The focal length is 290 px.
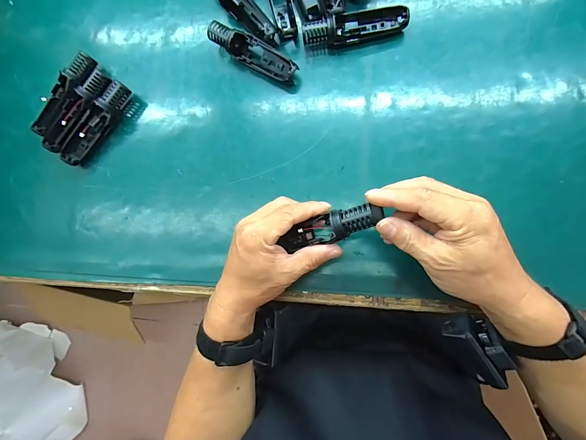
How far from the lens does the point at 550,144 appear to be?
12.43 inches

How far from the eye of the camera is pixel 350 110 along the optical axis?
1.152ft

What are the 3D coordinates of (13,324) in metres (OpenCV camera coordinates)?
(-1.152, 0.429, 1.202)

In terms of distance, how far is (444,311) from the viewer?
0.314 metres

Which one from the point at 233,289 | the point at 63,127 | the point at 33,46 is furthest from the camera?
the point at 33,46

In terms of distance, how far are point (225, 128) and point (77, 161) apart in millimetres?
201

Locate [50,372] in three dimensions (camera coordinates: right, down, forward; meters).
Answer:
(-0.931, 0.586, 1.121)

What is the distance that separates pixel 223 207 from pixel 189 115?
13.0cm

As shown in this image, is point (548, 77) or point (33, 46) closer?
point (548, 77)

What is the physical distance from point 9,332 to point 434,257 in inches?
63.80

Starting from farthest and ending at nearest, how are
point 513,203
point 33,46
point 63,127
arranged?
point 33,46
point 63,127
point 513,203

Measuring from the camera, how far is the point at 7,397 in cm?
107.0

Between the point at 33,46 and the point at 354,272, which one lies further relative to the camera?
the point at 33,46

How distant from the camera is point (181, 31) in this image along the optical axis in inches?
15.50

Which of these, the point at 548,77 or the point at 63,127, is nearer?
the point at 548,77

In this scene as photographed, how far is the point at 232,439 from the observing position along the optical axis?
0.300m

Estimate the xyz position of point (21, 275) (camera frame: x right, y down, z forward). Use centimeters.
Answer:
(-37.1, 7.6, 39.8)

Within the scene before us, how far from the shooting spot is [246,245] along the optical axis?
271 millimetres

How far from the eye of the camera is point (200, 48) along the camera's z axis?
1.273ft

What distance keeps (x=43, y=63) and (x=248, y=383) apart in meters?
0.529

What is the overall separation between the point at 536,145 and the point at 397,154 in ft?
0.476

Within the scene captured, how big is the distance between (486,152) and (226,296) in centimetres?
31.9

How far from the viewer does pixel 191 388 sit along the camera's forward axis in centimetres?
29.9
